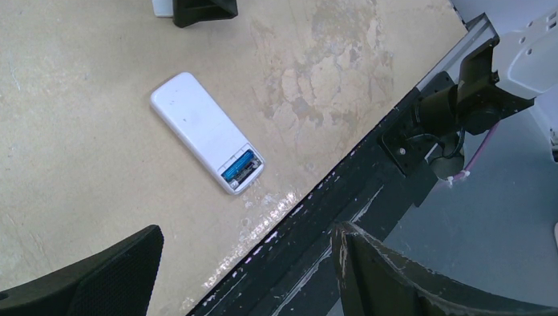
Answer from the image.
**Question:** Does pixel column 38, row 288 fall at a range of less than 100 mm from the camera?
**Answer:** yes

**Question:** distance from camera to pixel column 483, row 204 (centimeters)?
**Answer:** The depth is 55.1 cm.

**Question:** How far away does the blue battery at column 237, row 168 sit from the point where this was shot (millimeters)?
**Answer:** 366 mm or so.

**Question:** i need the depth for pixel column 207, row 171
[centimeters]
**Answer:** Approximately 36.3 cm.

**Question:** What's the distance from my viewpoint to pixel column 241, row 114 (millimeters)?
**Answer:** I'd say 395 mm.

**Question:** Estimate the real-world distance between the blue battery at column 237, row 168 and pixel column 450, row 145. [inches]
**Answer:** Approximately 12.7 in.

